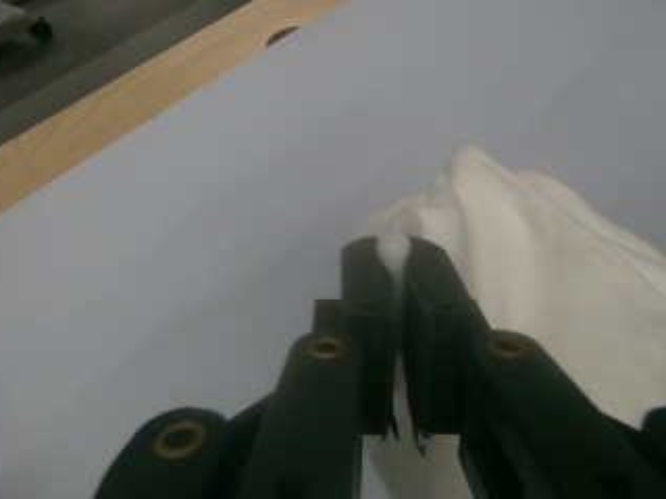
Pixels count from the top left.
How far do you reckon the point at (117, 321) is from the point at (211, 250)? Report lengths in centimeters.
6.6
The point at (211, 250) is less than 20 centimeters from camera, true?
no
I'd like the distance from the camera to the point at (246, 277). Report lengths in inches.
10.6
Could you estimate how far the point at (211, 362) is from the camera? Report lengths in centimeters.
24.4
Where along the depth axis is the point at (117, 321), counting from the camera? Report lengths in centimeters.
26.1
